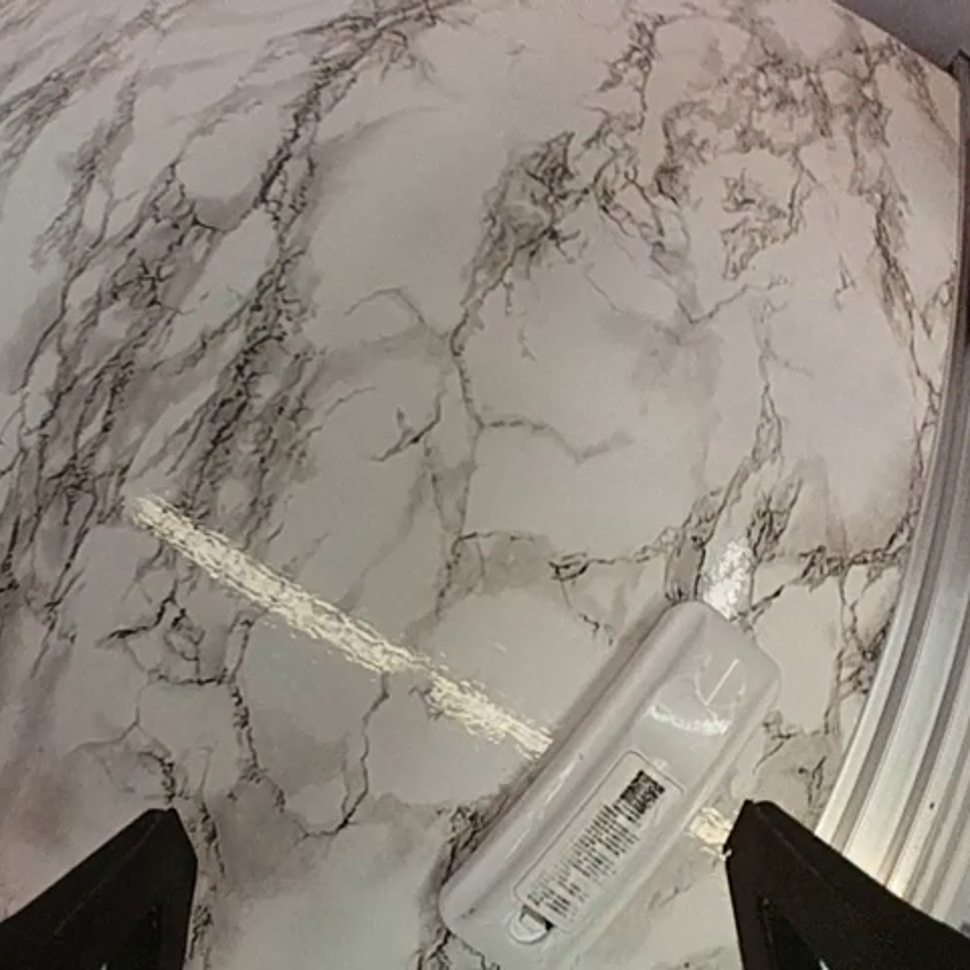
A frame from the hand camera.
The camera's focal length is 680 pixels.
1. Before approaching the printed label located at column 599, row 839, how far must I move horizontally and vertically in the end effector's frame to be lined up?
right 4.1 cm, down 7.7 cm
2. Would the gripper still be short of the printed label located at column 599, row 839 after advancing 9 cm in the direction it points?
no
